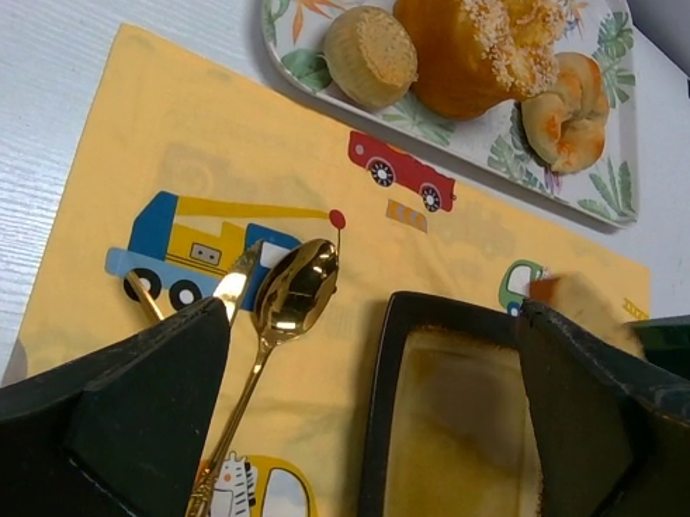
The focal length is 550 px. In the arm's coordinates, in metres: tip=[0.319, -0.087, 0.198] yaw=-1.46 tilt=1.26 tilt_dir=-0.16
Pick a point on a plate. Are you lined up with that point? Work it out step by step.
Plate: pixel (450, 500)
Going straight down, the gripper lands at: (156, 354)
Offset right in the image ≈ 0.203 m
Offset up in the image ≈ -0.089 m
Image right, in the arm's axes = (cos(yaw), sin(yaw)) = (cos(-1.46), sin(-1.46)) = (0.111, -0.994)
Image up, in the arm's axes = (-sin(yaw), cos(yaw)) = (0.994, 0.111)
Move = offset right × image right + offset up × image up = 0.203 × (0.111, -0.994) + (-0.089) × (0.994, 0.111) = (-0.066, -0.212) m
Goal = tip + move = (0.319, -0.087) + (-0.066, -0.212) = (0.253, -0.299) m
Distance to move = √((-0.066)² + (-0.212)²) = 0.222 m
Lined up (within 0.02 m)? 0.222 ≥ 0.02, so no
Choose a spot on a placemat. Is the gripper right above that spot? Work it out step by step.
Placemat: pixel (197, 159)
Going straight down, the gripper lands at: (156, 354)
Offset right in the image ≈ 0.008 m
Offset up in the image ≈ 0.110 m
Image right, in the arm's axes = (cos(yaw), sin(yaw)) = (cos(-1.46), sin(-1.46)) = (0.111, -0.994)
Image up, in the arm's axes = (-sin(yaw), cos(yaw)) = (0.994, 0.111)
Move = offset right × image right + offset up × image up = 0.008 × (0.111, -0.994) + 0.110 × (0.994, 0.111) = (0.110, 0.004) m
Goal = tip + move = (0.319, -0.087) + (0.110, 0.004) = (0.429, -0.083) m
Distance to move = √(0.110² + 0.004²) = 0.110 m
Lined up (within 0.02 m)? 0.110 ≥ 0.02, so no
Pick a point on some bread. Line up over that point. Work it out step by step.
Bread: pixel (478, 16)
Going straight down, the gripper lands at: (156, 354)
Offset right in the image ≈ 0.146 m
Offset up in the image ≈ 0.219 m
Image right, in the arm's axes = (cos(yaw), sin(yaw)) = (cos(-1.46), sin(-1.46)) = (0.111, -0.994)
Image up, in the arm's axes = (-sin(yaw), cos(yaw)) = (0.994, 0.111)
Move = offset right × image right + offset up × image up = 0.146 × (0.111, -0.994) + 0.219 × (0.994, 0.111) = (0.234, -0.121) m
Goal = tip + move = (0.319, -0.087) + (0.234, -0.121) = (0.553, -0.208) m
Distance to move = √(0.234² + (-0.121)²) = 0.263 m
Lined up already (within 0.02 m)? 0.263 ≥ 0.02, so no
